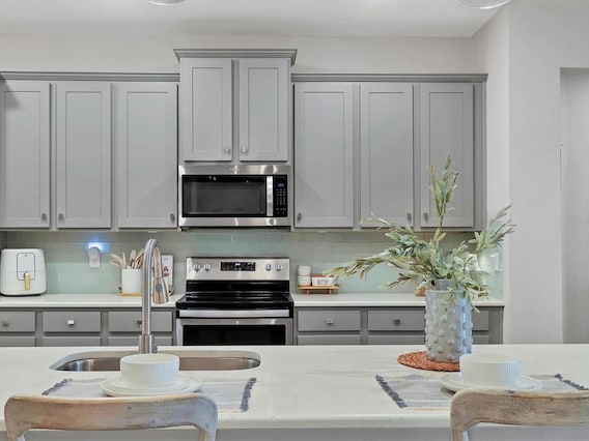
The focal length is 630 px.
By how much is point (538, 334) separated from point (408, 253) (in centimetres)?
210

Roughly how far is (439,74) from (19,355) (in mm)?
3030

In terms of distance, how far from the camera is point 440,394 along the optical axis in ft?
5.08

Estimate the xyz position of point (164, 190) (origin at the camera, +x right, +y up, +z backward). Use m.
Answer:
(-0.82, 0.19, -3.94)

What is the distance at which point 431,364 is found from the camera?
1.87 m

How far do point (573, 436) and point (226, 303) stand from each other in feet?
8.10

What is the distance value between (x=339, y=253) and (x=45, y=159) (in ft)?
6.61

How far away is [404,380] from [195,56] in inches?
109

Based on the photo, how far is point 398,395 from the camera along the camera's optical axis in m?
1.54

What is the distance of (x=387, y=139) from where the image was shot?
403 cm

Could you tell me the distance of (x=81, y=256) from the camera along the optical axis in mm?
4239

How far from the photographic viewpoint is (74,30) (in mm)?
4157

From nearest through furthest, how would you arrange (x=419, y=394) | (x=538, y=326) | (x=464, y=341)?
1. (x=419, y=394)
2. (x=464, y=341)
3. (x=538, y=326)

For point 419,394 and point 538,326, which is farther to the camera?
point 538,326

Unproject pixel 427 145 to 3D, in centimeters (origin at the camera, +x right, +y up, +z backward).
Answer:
(85, 48, -404)

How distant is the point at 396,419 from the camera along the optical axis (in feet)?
4.48

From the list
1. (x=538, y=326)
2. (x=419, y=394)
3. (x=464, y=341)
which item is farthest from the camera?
(x=538, y=326)

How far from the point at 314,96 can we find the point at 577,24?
1596mm

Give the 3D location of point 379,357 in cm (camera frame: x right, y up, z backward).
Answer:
(27, -44, -201)

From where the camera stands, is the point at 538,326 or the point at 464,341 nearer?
the point at 464,341

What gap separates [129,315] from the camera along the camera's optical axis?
12.0 feet

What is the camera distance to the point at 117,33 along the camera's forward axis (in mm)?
4210

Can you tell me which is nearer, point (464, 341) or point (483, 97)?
point (464, 341)
